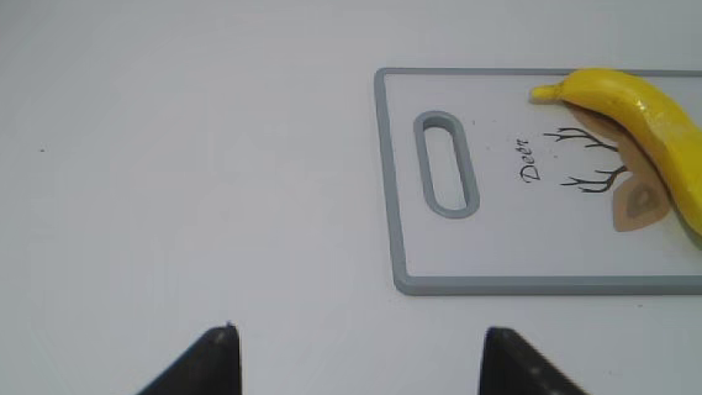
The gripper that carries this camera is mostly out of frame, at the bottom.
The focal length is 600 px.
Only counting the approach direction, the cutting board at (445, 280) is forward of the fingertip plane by 25.2 cm.
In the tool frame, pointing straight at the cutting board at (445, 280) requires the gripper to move down.
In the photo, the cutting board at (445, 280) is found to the right of the gripper.
